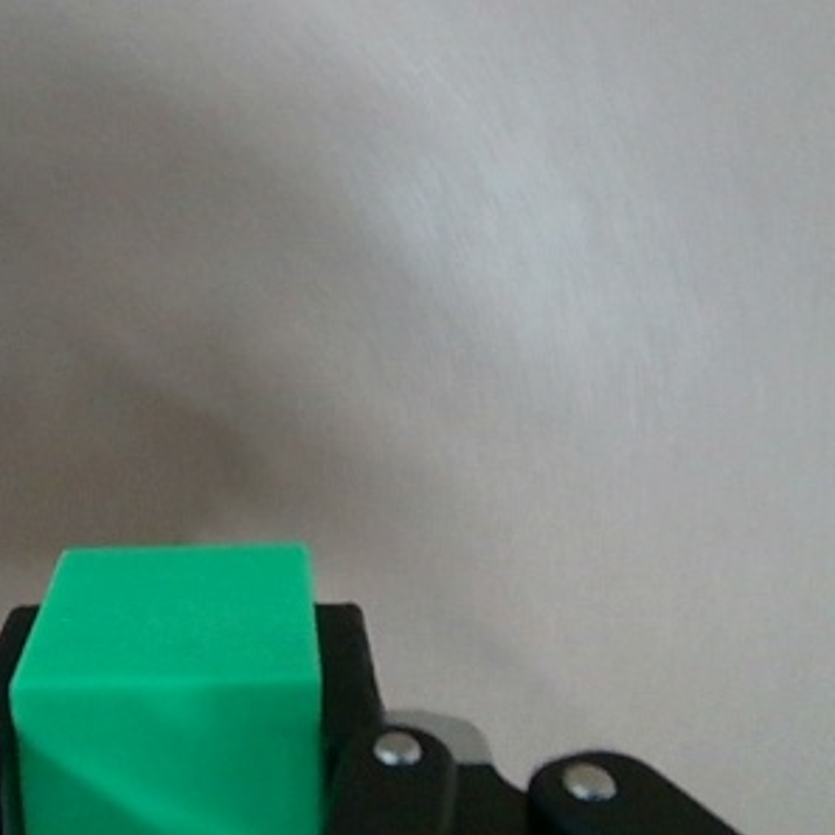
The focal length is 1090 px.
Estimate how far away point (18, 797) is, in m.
0.124
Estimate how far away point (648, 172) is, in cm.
20.3
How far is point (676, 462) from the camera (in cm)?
21.0
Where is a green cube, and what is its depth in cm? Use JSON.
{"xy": [167, 684], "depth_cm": 11.8}
